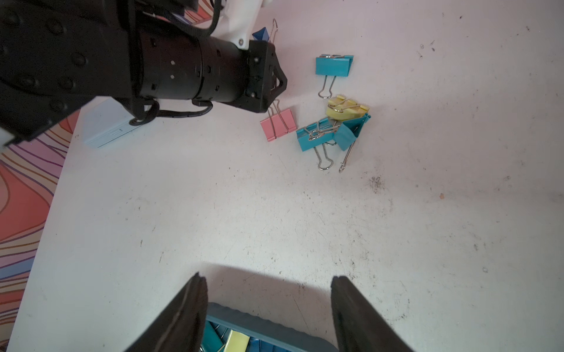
Compute the distance along the gripper's forward axis from the finger tips to the yellow clip at 343,109. Answer: about 23.0 cm
Compute the distance along the gripper's forward axis from the finger tips to the blue binder clip at 332,65. Answer: about 27.9 cm
Please tell me if, in the camera image, the end effector must shift up or down to be aimed at the blue binder clip at 332,65. Answer: up
you need to point at the yellow clip at 343,109 - up or down in your camera picture? Answer: up
How far left/right must the TCP travel to sit in line with the yellow clip at 343,109? Answer: right 9.8 cm
